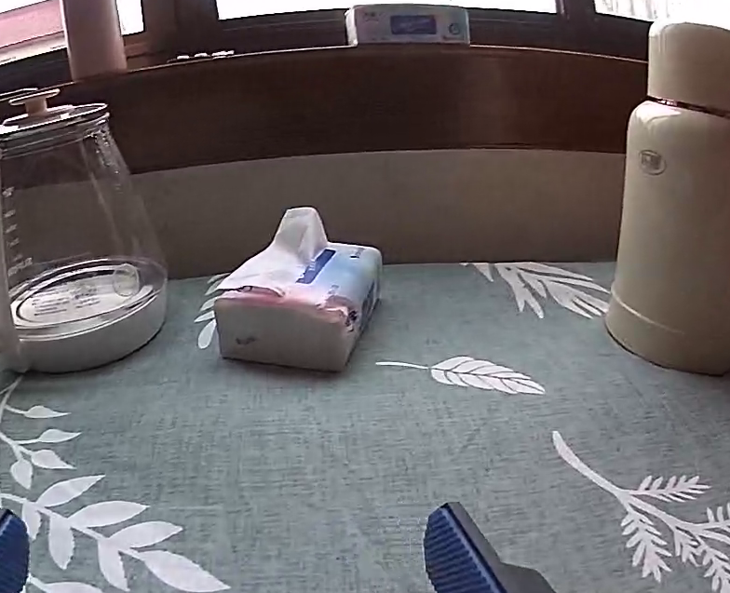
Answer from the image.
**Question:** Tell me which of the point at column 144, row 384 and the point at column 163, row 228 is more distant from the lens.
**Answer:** The point at column 163, row 228.

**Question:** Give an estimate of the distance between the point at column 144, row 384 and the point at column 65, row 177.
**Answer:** 16.0 cm.

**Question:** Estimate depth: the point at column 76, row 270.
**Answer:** 38.6 cm.

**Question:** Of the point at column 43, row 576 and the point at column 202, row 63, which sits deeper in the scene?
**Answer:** The point at column 202, row 63.

